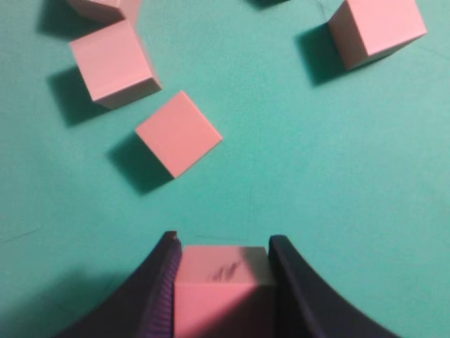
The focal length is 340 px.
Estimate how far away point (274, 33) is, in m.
0.19
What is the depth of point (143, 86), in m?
0.17
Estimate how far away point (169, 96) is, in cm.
19.3
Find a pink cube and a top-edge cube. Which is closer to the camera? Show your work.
Pink cube: at (226, 288), depth: about 9.7 cm
Top-edge cube: at (102, 10), depth: about 17.7 cm
Depths: 9.7 < 17.7
Closer: pink cube
